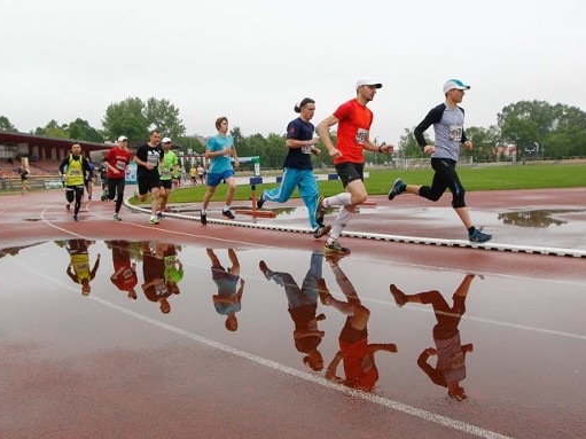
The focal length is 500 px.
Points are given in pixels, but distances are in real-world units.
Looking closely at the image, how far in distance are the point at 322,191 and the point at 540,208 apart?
9.96 meters

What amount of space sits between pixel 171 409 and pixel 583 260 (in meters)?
5.55

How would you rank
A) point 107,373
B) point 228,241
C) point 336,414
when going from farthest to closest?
point 228,241 > point 107,373 > point 336,414

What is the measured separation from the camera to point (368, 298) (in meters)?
4.78

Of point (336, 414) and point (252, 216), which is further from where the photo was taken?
point (252, 216)

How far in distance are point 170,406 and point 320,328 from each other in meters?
1.49

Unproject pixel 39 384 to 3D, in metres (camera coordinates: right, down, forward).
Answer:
(-1.57, 1.02, 3.11)

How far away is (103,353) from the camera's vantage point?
142 inches

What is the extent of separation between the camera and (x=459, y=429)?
2423 mm

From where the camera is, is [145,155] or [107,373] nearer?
[107,373]

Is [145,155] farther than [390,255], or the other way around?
[145,155]

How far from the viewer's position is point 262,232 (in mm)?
9958

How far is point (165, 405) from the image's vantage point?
9.12 ft

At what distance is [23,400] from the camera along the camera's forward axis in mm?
2892

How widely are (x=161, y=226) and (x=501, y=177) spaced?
98.9 ft

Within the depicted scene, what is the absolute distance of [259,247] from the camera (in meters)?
8.06

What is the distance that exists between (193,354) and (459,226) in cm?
780

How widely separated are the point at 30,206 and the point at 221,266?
17373mm

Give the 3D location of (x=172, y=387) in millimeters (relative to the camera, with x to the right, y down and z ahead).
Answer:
(-721, 1009, 3000)

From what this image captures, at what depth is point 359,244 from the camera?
7992mm

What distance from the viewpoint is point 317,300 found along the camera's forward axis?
475cm

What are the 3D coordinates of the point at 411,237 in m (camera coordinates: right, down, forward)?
(1.91, 0.30, 8.08)

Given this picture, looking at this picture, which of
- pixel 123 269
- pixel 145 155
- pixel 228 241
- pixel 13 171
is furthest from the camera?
pixel 13 171
